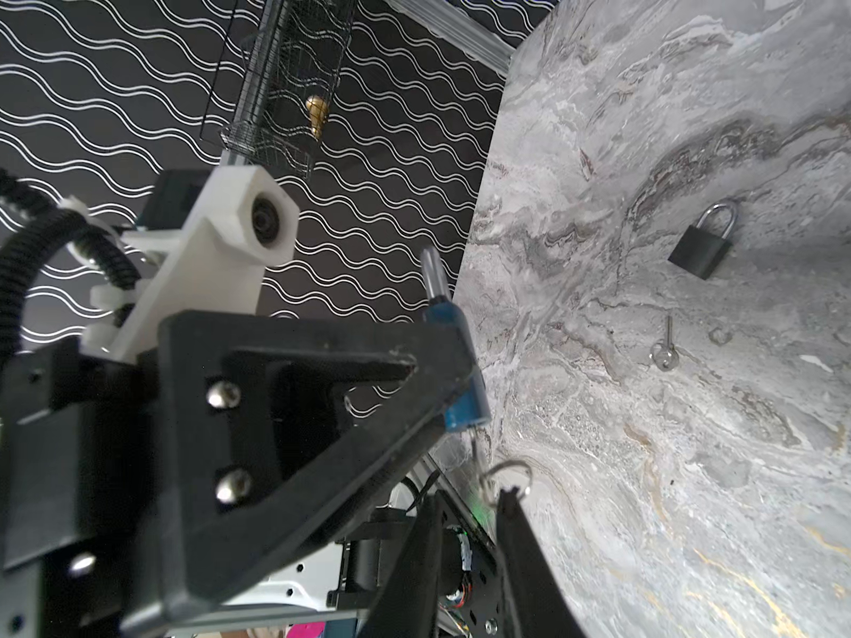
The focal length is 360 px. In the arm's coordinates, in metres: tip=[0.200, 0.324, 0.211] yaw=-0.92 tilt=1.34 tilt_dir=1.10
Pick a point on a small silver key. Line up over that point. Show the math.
Small silver key: pixel (665, 355)
Spot straight below the gripper: (822, 537)
Offset right in the picture ≈ -0.042 m
Offset up in the picture ≈ 0.113 m
Picture right, in the arm's axes = (cos(yaw), sin(yaw)) = (cos(-0.92), sin(-0.92)) = (0.606, -0.796)
Picture up, in the arm's axes = (-sin(yaw), cos(yaw)) = (0.796, 0.606)
Move = offset right × picture right + offset up × picture up = -0.042 × (0.606, -0.796) + 0.113 × (0.796, 0.606) = (0.064, 0.102) m
New position = tip + move = (0.200, 0.324) + (0.064, 0.102) = (0.264, 0.426) m
Length of the move = √(0.064² + 0.102²) = 0.120 m
Lined up to begin with (within 0.02 m)? 0.120 ≥ 0.02, so no
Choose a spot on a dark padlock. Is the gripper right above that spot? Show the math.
Dark padlock: pixel (701, 249)
Spot straight below the gripper: (822, 537)
Offset right in the picture ≈ 0.013 m (measured in the arm's xy plane; from this camera angle, the point appears left of the landing spot)
Offset up in the picture ≈ 0.164 m
Picture right, in the arm's axes = (cos(yaw), sin(yaw)) = (cos(-0.92), sin(-0.92)) = (0.606, -0.796)
Picture up, in the arm's axes = (-sin(yaw), cos(yaw)) = (0.796, 0.606)
Move = offset right × picture right + offset up × picture up = 0.013 × (0.606, -0.796) + 0.164 × (0.796, 0.606) = (0.138, 0.089) m
New position = tip + move = (0.200, 0.324) + (0.138, 0.089) = (0.338, 0.413) m
Length of the move = √(0.138² + 0.089²) = 0.164 m
Lined up (within 0.02 m)? 0.164 ≥ 0.02, so no
